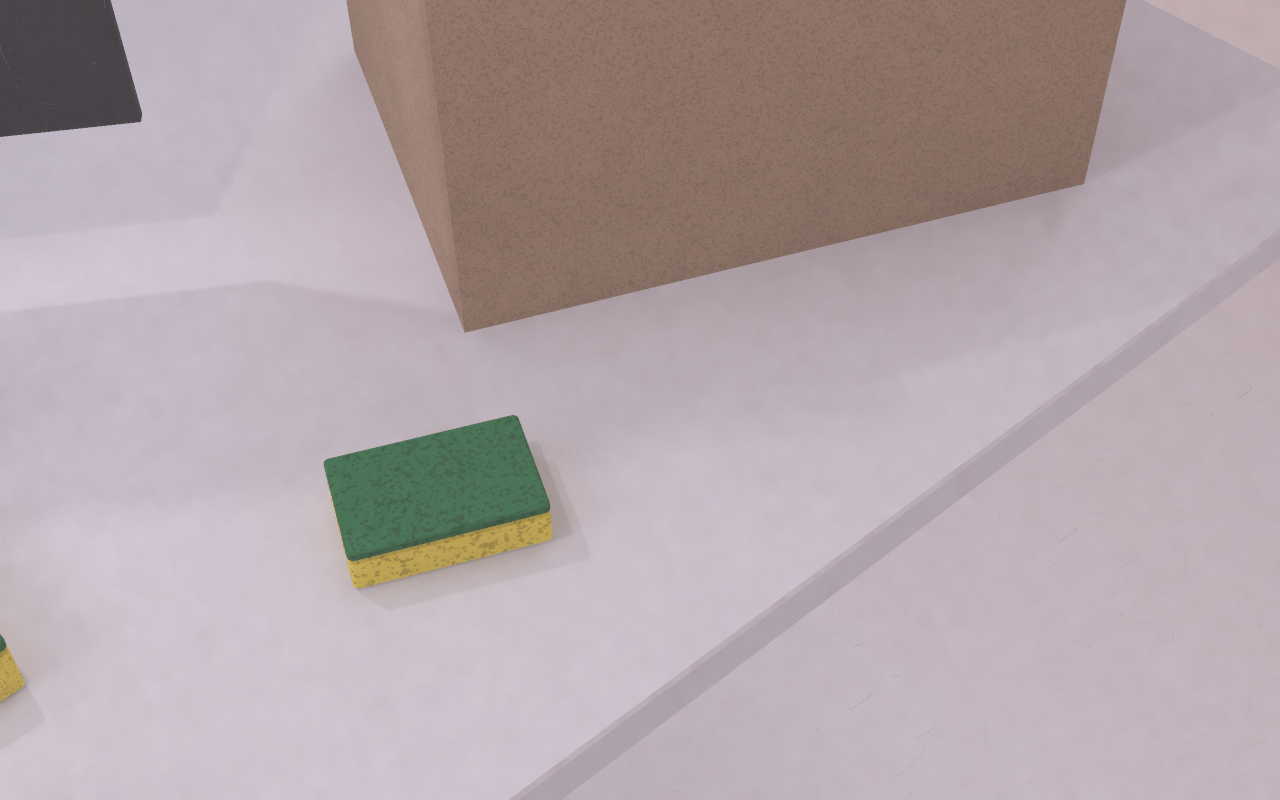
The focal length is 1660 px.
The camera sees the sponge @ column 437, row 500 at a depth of 826mm.
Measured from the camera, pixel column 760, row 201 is 957mm away.
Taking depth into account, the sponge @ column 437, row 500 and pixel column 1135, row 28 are 635mm apart.
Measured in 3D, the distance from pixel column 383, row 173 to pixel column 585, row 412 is 249mm.
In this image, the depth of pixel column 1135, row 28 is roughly 1156mm.
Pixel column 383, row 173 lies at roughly 1054mm from the camera.
